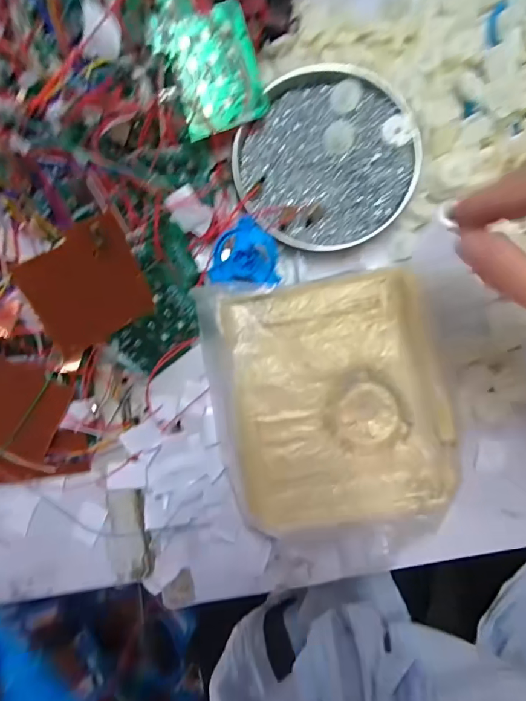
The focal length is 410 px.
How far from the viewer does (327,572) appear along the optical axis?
321mm

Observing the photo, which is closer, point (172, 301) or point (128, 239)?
point (128, 239)

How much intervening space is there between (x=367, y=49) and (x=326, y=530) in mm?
372

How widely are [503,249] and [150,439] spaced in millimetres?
266

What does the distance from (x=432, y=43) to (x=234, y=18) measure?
151mm

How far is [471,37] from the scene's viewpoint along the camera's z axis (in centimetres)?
30.1

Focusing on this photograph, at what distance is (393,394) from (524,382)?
10.5cm

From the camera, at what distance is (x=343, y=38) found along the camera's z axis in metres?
0.326

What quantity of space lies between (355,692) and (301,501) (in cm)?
11.0

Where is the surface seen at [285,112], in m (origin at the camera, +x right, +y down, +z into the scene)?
(0.018, -0.189, 0.326)

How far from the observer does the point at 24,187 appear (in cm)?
23.9

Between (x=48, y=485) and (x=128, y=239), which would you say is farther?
(x=48, y=485)

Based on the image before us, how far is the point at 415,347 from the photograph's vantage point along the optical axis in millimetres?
295

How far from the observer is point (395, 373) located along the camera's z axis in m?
0.301

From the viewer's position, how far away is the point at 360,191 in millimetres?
320

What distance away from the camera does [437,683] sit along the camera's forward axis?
225 mm

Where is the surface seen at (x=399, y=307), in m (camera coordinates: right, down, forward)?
(0.099, -0.031, 0.297)

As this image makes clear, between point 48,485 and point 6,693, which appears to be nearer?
point 6,693

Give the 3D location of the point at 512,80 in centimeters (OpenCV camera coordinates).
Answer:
(17.9, -19.4, 29.4)

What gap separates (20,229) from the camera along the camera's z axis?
24.5cm

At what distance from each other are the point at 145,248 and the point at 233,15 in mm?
174
